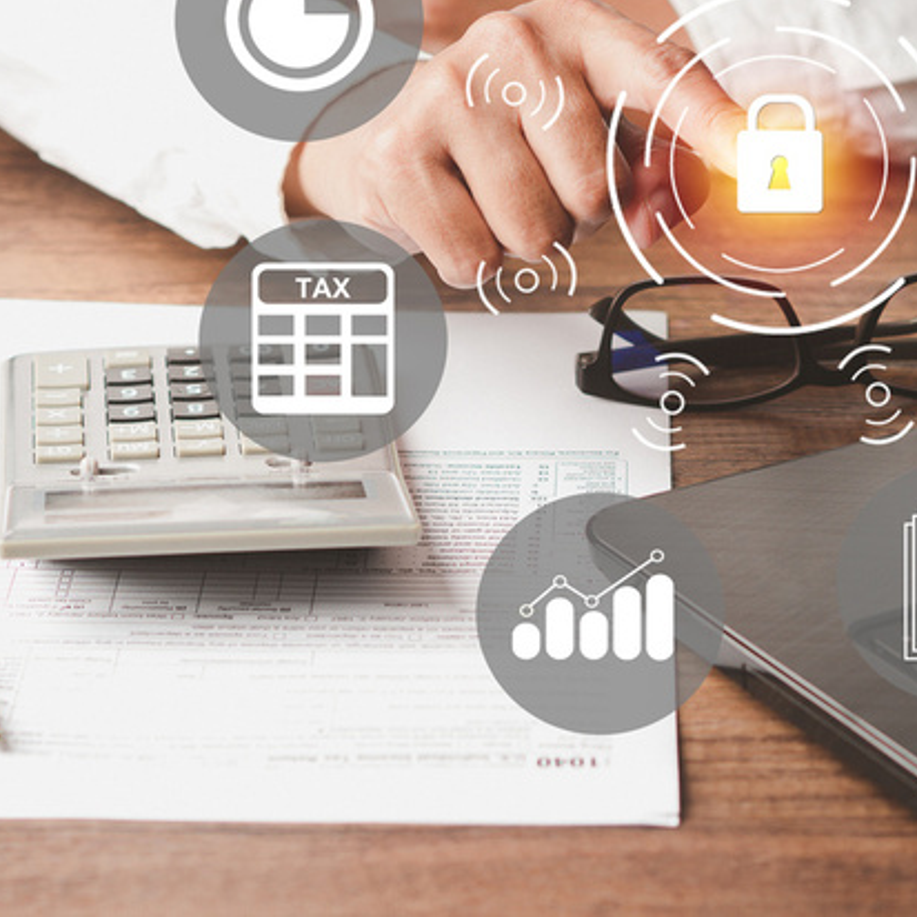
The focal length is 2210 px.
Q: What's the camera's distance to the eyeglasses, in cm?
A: About 68.7 centimetres.
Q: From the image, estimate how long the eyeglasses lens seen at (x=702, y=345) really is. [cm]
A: About 5.7 centimetres.
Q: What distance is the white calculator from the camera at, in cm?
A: About 57.6 centimetres.
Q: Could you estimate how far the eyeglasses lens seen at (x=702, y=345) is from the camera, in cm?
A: About 68.6 centimetres.
